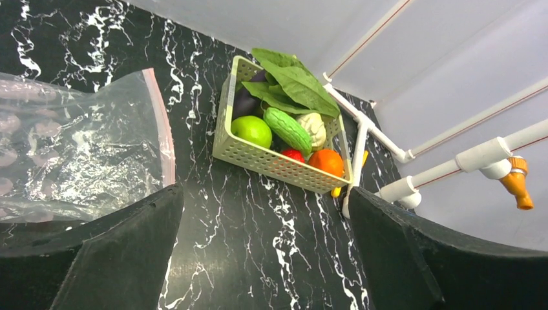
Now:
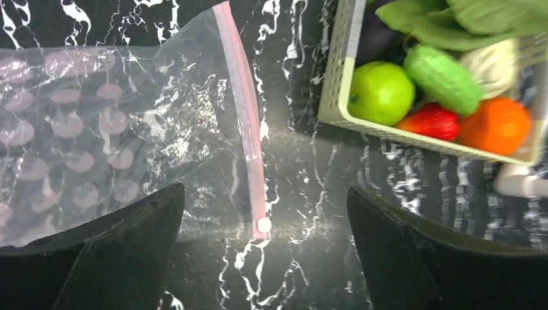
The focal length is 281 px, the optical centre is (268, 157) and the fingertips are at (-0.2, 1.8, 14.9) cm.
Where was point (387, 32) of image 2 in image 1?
[250, 100]
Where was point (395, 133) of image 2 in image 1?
[266, 152]
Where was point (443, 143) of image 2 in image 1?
[299, 163]
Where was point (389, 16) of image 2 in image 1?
[249, 87]
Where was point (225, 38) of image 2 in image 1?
[150, 84]
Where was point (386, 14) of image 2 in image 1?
[247, 86]
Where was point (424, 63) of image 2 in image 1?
[273, 114]
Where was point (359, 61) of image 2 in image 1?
[236, 116]
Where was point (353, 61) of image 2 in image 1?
[231, 108]
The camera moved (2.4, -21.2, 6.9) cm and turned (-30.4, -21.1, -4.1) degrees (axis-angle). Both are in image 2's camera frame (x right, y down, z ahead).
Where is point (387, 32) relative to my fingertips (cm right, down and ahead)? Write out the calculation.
Same point in image 1: (250, 100)
Lens distortion: small
Without the rotation = (250, 100) rotated by (30.4, 21.1, 4.1) degrees = (384, -104)
Parallax in y = -104 − 32 = -136 px
Pixels from centre = -104 − 157 = -261 px
Depth = (focal length × move down − pixels from centre × move ahead) ÷ parallax = (281 × (-21.2) − (-261) × 6.9) ÷ (-136) = (-5957.2 − (-1800.9)) ÷ (-136) = -4156.3 ÷ (-136) = 30.6 cm
Right of the camera ≈ 13.1 cm
Down from the camera ≈ -13.8 cm
Offset = (right, down, depth) − fingertips = (13.1, -13.8, 30.6) − (-0.2, 1.8, 14.9) = (13.3, -15.6, 15.7) cm
Between the fingers? no
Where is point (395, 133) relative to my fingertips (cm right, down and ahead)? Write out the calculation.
Same point in image 1: (266, 152)
Lens distortion: small
Without the rotation = (266, 152) rotated by (30.4, 21.1, 4.1) degrees = (394, -20)
Parallax in y = -20 − 133 = -153 px
Pixels from centre = -20 − 157 = -177 px
Depth = (focal length × move down − pixels from centre × move ahead) ÷ parallax = (281 × (-21.2) − (-177) × 6.9) ÷ (-153) = (-5957.2 − (-1221.3)) ÷ (-153) = -4735.9 ÷ (-153) = 31.0 cm
Right of the camera = (x − centre x) × depth ÷ focal length = (395 − 268) × 31.0 ÷ 281 = 14.0 cm
Down from the camera = (y − centre y) × depth ÷ focal length = (133 − 157) × 31.0 ÷ 281 = -2.6 cm
Offset = (right, down, depth) − fingertips = (14.0, -2.6, 31.0) − (-0.2, 1.8, 14.9) = (14.2, -4.4, 16.1) cm
Between the fingers? no
